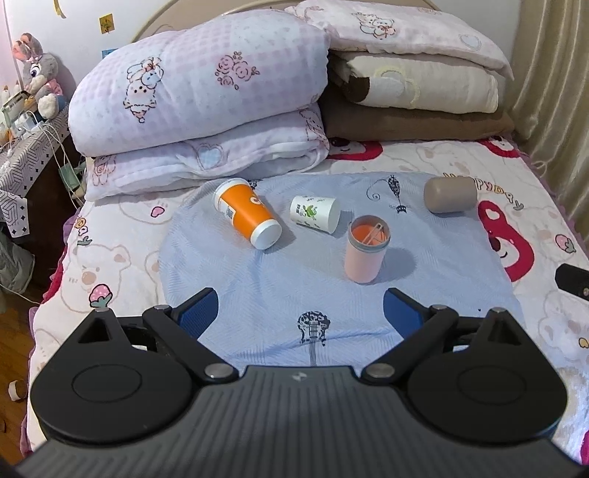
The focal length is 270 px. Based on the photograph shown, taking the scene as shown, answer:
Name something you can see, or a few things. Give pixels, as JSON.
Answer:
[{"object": "stuffed bunny", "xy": [38, 86]}]

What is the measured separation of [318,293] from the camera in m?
0.44

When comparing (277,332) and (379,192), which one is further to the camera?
(379,192)

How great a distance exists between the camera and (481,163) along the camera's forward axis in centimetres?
66.4

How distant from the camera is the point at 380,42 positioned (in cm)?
52.7

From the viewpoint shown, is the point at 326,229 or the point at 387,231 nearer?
the point at 387,231

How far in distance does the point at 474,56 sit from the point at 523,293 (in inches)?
24.31

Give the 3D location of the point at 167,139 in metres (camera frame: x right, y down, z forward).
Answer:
(-0.291, -0.199, 0.537)

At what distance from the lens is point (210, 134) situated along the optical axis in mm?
576

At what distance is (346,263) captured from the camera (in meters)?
0.43

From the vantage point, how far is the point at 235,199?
492 millimetres

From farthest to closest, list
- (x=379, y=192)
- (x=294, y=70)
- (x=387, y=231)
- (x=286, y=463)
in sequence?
(x=379, y=192)
(x=294, y=70)
(x=387, y=231)
(x=286, y=463)

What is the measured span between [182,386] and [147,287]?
0.51 m

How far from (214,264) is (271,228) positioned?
0.13 metres

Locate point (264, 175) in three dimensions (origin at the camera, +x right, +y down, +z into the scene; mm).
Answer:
(-83, -128, 643)

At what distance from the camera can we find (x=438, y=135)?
0.70m

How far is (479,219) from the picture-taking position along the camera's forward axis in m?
0.55

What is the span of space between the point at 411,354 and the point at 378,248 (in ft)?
1.00
